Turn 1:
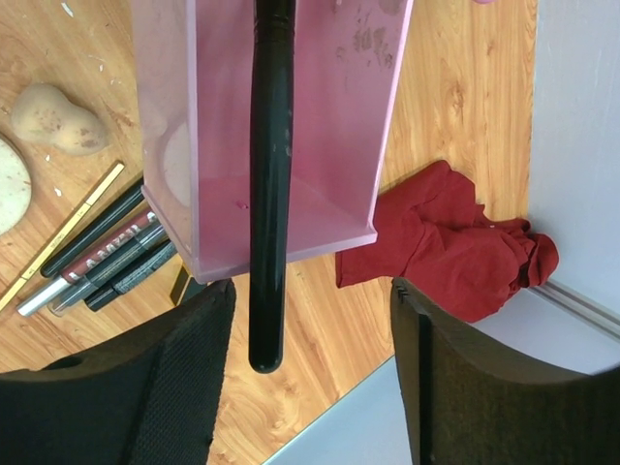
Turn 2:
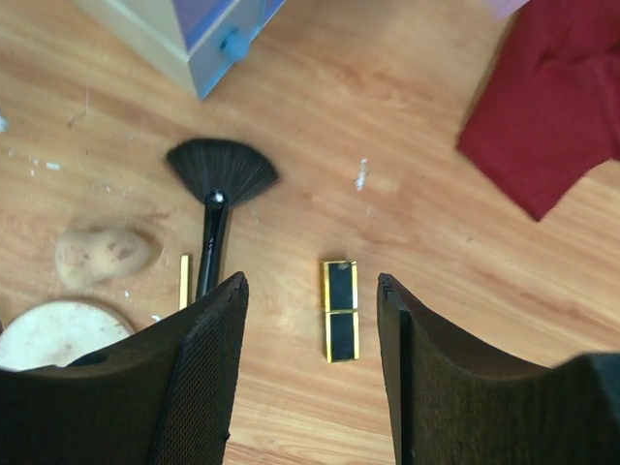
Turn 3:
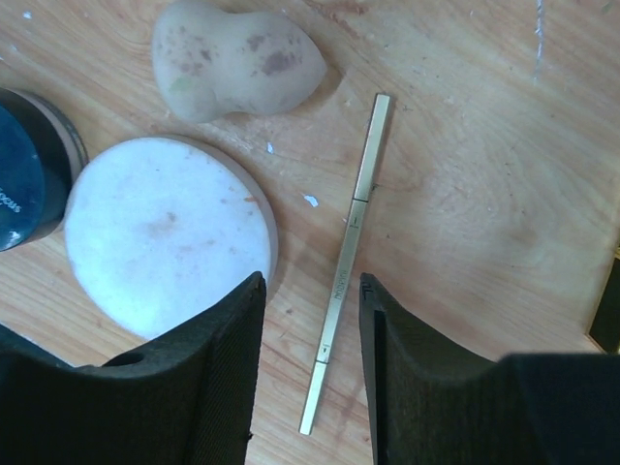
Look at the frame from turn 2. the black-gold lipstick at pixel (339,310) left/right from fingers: 1.2 centimetres to the right
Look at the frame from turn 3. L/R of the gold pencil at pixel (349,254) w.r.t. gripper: Right
